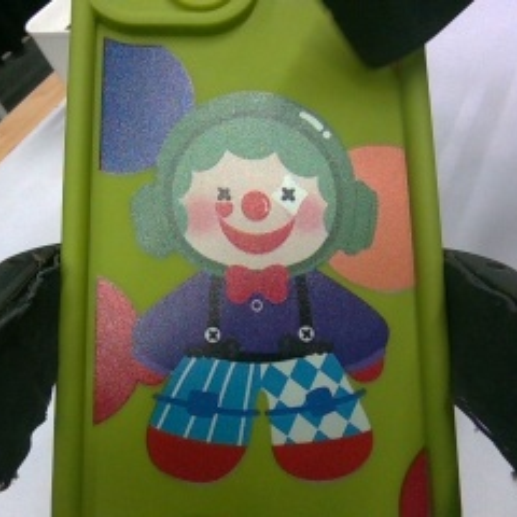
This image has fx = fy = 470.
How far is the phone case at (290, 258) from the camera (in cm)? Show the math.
Actual size ≈ 6.3 cm
Edges: (63, 258), (440, 258)
Apparent size = 440 - 63 = 377 px
Distance = focal length * actual size / apparent size = 470 * 6.3 / 377 = 7.9 cm
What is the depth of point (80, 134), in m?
0.080
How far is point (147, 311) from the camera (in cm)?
7.8
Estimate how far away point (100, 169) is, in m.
0.081
